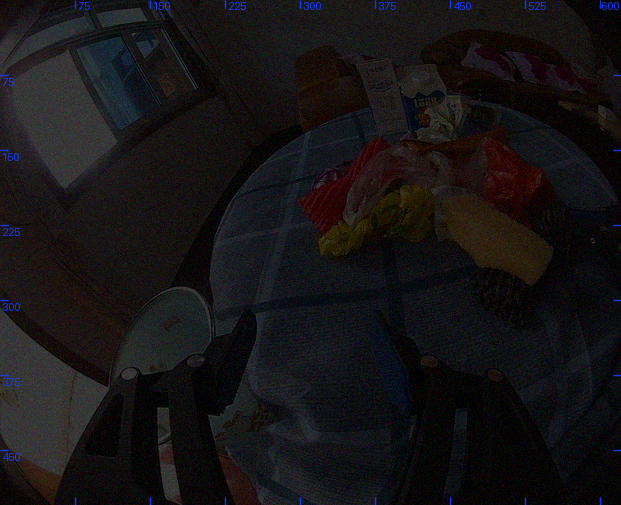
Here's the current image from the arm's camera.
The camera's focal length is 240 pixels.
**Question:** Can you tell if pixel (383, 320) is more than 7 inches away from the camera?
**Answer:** No

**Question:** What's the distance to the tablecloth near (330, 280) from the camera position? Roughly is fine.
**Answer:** Around 8 inches

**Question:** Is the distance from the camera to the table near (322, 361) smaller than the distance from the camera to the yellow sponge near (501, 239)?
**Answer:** No

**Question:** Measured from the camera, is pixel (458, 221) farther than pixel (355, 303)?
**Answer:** No

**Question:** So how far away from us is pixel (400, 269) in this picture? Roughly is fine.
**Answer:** Around 7 inches

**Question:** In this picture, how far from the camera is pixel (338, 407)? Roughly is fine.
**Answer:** Around 5 inches

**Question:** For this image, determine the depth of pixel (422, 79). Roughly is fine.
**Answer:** Around 10 inches

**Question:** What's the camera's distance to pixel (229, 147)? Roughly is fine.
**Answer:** Around 79 inches

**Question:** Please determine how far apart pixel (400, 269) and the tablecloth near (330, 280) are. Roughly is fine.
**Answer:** Around 2 inches

